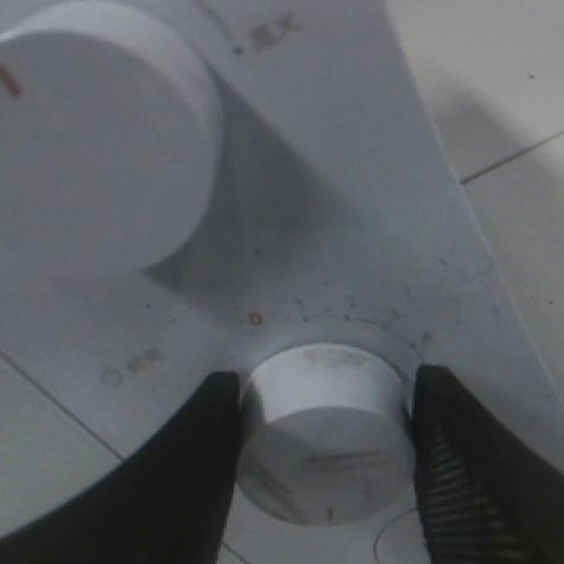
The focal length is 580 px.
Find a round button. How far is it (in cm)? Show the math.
Position in the image: (327, 458)
Endpoints: (325, 344), (325, 524)
Apparent size = 524 − 344 = 180 px
True size ≈ 3.5 cm
Depth = focal length × true size / apparent size = 580 × 3.5 / 180 = 11.3 cm
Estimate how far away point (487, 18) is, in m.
0.624
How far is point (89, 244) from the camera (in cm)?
8.9
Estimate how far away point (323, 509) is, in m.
0.117
